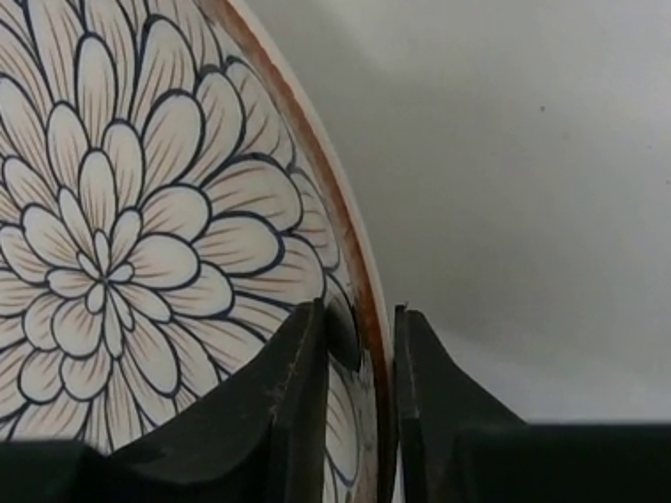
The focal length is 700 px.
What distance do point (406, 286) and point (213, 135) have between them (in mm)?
54

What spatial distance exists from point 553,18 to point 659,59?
2.0 cm

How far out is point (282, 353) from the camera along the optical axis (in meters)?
0.112

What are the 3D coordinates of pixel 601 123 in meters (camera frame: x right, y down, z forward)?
(0.049, -0.024, 0.124)

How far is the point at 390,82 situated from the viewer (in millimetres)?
142

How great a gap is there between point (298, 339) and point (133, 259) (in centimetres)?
7.4

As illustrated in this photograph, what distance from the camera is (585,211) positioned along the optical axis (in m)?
0.130

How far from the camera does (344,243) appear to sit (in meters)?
0.148

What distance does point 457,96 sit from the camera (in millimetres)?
135

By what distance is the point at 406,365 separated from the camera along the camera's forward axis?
0.104m

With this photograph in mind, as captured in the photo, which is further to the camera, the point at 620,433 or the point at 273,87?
the point at 273,87

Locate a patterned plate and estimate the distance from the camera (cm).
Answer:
(71,199), 17.6 cm

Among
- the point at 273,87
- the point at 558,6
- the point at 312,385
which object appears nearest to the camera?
the point at 312,385

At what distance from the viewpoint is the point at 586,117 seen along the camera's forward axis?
0.410 ft

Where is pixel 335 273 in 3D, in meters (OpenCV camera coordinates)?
(0.000, 0.005, 0.151)

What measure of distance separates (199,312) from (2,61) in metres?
0.075

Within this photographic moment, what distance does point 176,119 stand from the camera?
0.513ft

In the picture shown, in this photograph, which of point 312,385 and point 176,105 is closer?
point 312,385
